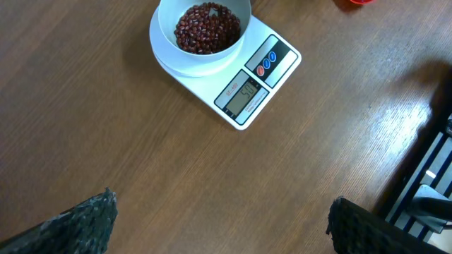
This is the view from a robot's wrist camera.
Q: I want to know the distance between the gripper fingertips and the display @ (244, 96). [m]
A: 0.261
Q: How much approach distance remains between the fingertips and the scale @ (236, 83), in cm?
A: 26.6
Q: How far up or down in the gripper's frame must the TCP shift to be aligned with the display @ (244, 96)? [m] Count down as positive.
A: 0.037
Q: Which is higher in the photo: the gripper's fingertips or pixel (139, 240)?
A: the gripper's fingertips
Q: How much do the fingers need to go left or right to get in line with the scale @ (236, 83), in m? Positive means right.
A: 0.015
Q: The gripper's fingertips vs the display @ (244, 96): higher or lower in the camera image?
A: lower
